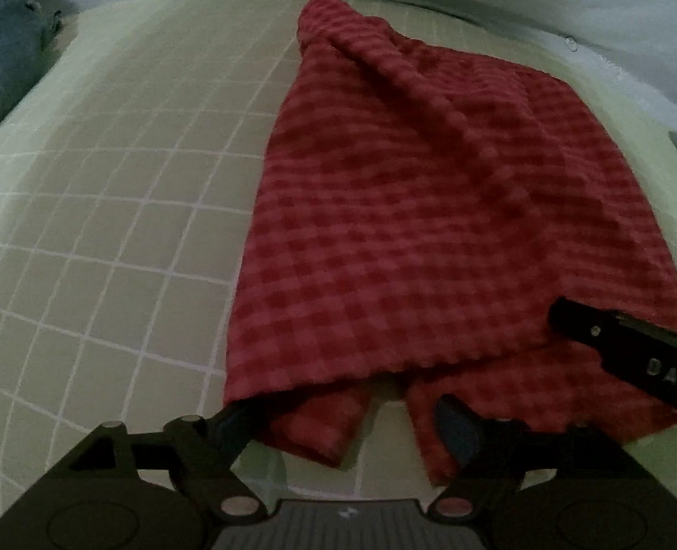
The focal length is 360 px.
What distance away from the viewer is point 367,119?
223 millimetres

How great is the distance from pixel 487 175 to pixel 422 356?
0.124 meters

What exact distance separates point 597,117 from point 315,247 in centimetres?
41.2

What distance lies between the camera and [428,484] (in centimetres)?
13.5

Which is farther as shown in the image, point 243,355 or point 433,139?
point 433,139

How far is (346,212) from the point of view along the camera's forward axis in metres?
0.191

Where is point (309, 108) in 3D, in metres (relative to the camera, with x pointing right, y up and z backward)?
(-0.019, 0.109, -0.216)

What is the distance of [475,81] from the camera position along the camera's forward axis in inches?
10.75

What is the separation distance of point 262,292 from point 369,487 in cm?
9.7

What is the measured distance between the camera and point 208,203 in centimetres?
19.9

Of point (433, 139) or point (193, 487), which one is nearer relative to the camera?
point (193, 487)

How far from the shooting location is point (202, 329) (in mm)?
164

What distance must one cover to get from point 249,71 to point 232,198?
150 mm

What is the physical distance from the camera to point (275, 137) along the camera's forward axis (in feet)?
0.702

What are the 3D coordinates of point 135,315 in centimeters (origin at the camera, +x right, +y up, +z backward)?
(-10.5, -2.0, -16.3)

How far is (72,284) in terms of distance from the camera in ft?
0.547

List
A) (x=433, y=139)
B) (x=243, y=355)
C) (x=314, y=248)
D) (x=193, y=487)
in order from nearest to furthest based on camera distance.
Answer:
(x=193, y=487) → (x=243, y=355) → (x=314, y=248) → (x=433, y=139)

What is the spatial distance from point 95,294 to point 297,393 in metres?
0.126

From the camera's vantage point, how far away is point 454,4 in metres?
0.401

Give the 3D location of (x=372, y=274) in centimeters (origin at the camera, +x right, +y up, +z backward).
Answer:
(1.6, 0.0, -16.9)

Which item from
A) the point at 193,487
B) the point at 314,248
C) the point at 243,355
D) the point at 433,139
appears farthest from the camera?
the point at 433,139

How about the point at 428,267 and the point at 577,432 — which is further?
the point at 428,267

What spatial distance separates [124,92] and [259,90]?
13.1 centimetres
